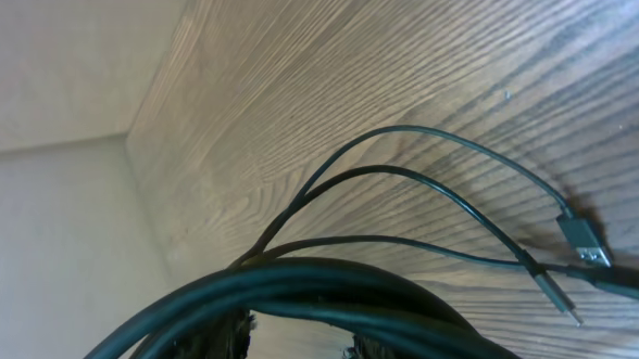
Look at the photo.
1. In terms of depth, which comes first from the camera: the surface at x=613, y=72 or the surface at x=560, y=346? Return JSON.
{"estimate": "surface at x=613, y=72"}
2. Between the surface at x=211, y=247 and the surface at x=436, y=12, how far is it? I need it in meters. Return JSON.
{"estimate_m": 0.470}
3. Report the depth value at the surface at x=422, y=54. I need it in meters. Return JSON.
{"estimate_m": 0.228}
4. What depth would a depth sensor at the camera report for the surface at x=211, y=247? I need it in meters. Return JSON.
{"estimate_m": 0.556}
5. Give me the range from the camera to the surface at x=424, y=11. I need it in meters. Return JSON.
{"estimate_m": 0.220}
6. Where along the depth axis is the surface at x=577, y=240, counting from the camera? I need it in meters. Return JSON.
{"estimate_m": 0.190}
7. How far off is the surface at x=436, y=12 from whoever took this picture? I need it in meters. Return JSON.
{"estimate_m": 0.215}
